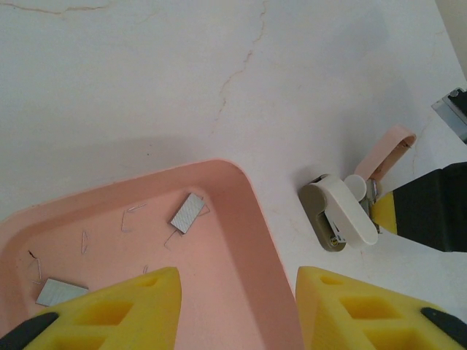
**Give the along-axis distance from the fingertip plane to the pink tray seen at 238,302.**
Close to 2.7 inches.

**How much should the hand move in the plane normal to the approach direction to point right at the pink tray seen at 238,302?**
Go 0.1 inches right and 3.6 inches down.

